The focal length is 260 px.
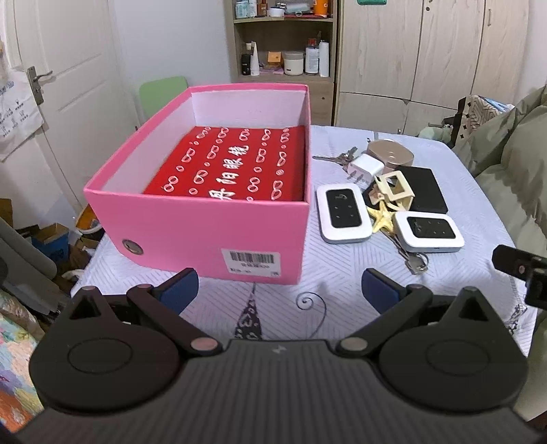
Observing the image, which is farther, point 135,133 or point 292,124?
point 292,124

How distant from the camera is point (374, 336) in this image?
6.1 centimetres

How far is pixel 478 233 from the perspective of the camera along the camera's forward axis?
276mm

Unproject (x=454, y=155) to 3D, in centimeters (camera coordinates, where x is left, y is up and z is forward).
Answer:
(-35.5, 11.1, 43.1)

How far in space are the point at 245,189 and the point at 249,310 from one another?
0.481ft

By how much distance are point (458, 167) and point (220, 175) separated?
16.70 inches

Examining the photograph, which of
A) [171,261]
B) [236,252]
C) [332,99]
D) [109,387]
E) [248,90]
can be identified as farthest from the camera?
[332,99]

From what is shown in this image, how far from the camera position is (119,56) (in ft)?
3.879

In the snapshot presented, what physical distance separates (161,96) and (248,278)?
1635 millimetres

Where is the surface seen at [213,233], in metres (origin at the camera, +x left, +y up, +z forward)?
(0.051, -0.019, 0.187)

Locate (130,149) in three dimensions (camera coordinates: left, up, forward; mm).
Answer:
(169, 66, 243)

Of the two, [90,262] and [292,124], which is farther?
[292,124]

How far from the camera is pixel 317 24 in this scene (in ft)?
3.464

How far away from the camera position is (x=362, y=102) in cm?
109.9

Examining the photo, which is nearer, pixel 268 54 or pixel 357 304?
pixel 357 304

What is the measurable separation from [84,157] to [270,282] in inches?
53.93

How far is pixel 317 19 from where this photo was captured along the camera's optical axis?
89.6 cm

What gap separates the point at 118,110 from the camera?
129.0 centimetres

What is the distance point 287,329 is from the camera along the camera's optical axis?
0.660 ft

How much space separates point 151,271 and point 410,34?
4.091 ft

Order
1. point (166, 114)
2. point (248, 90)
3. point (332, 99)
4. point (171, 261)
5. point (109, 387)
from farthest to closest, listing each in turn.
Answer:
point (332, 99) → point (248, 90) → point (166, 114) → point (171, 261) → point (109, 387)

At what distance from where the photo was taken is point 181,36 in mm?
1187

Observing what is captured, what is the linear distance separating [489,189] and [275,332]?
494 mm
